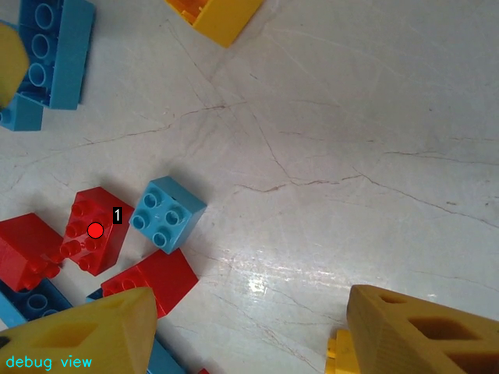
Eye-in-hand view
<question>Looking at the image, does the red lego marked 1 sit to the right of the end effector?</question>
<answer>No</answer>
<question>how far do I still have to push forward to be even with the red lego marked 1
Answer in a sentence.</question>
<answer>The remaining forward travel before the fingers are even with the red lego marked 1 is 0.088 metres.</answer>
